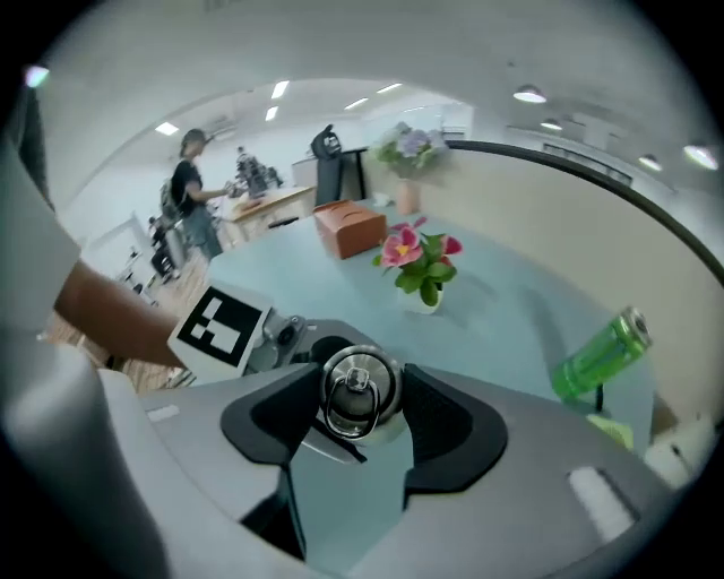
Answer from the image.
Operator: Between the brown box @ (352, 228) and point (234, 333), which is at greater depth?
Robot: The more distant is the brown box @ (352, 228).
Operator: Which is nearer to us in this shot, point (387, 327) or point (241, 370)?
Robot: Point (241, 370) is in front.
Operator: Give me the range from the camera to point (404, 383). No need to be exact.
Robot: Close to 98 millimeters.
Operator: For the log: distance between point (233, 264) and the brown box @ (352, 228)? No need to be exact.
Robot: Roughly 438 millimeters in a straight line.
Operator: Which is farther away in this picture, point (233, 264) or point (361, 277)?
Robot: Point (233, 264) is farther.
